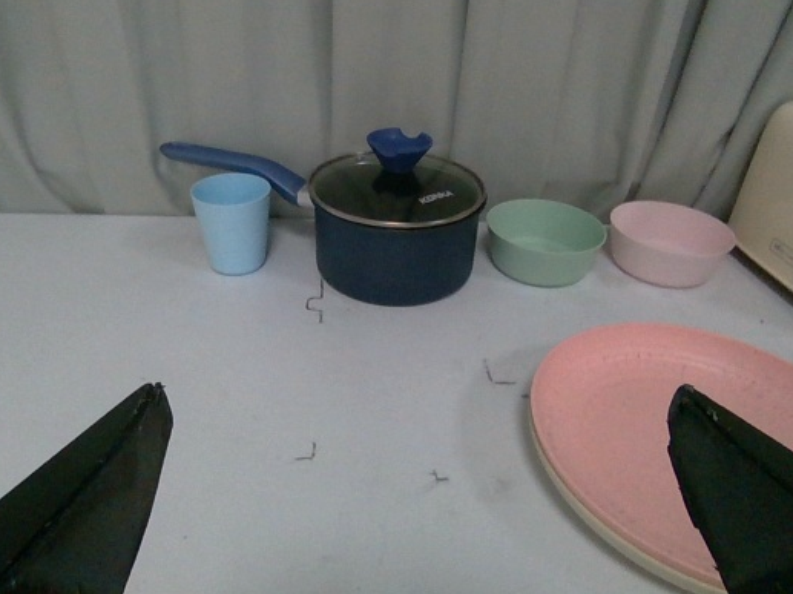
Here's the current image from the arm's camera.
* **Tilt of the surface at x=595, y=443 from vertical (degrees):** 89
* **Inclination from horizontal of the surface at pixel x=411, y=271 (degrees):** 84
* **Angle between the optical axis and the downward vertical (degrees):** 56
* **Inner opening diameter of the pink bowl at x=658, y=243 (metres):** 0.107
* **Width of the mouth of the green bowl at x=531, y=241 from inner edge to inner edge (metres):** 0.108
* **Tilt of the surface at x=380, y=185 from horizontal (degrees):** 5
